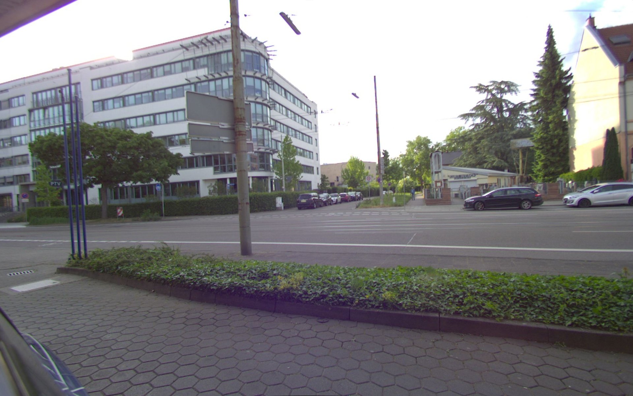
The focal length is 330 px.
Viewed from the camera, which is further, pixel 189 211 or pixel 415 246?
pixel 189 211

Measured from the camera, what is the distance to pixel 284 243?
1219cm

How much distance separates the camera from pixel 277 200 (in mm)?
34189

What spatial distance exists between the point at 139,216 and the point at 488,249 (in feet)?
118

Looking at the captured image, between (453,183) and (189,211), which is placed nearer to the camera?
(189,211)

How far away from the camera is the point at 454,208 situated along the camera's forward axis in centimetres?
2607

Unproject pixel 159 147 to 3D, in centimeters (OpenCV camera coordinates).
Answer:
(-1520, -482, 3294)

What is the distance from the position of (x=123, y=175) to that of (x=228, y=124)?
30461 mm

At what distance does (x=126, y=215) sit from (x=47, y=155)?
9266 mm

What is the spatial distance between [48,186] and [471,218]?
50274mm

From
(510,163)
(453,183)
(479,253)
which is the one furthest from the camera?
(510,163)

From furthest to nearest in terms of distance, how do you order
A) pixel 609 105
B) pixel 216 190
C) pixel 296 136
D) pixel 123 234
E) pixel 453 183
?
1. pixel 296 136
2. pixel 453 183
3. pixel 216 190
4. pixel 609 105
5. pixel 123 234

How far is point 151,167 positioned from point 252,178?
43.7 feet

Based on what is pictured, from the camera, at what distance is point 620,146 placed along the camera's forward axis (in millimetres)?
26461

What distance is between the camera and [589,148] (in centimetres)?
3229

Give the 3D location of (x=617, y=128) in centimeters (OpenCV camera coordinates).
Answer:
(2501, -547, 2694)

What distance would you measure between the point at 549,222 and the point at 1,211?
74546 mm

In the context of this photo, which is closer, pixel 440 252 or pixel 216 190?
pixel 440 252

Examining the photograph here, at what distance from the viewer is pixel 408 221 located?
1714cm

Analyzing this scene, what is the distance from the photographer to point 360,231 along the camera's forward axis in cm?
1434

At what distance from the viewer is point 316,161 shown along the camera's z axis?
73.5 meters

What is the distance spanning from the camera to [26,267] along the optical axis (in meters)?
9.56

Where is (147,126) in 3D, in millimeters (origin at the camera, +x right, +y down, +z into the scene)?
(-22610, -9418, 45353)
